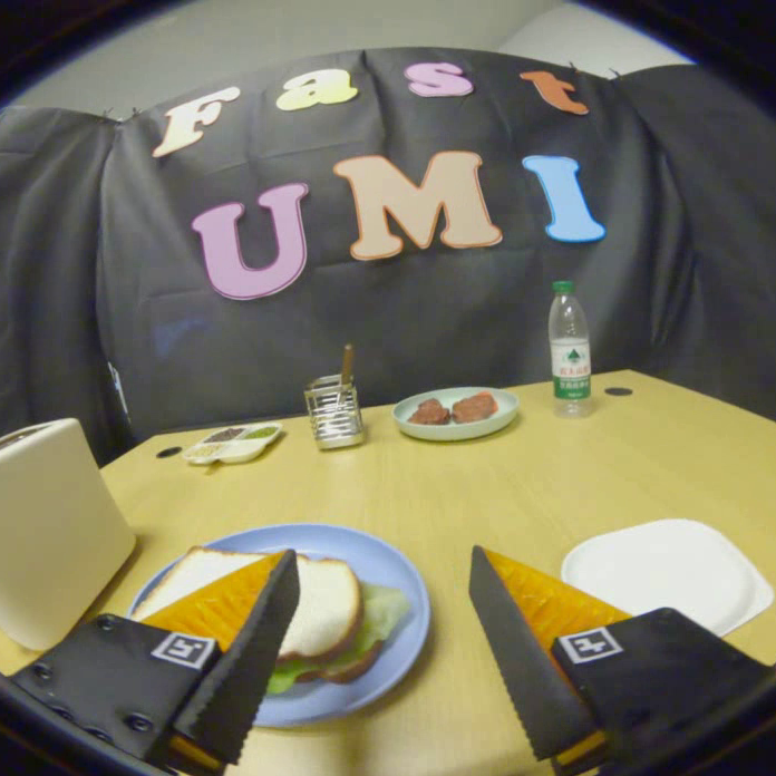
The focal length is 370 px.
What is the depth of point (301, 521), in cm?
36.7
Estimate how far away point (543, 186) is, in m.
0.704
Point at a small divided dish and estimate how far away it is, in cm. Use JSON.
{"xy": [231, 444], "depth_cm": 60.9}
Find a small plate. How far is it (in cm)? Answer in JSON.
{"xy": [424, 430], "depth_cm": 53.2}
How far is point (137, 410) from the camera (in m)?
0.877
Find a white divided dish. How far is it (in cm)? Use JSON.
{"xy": [662, 564], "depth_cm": 19.3}
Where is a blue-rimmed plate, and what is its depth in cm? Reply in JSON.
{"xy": [360, 547], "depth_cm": 27.8}
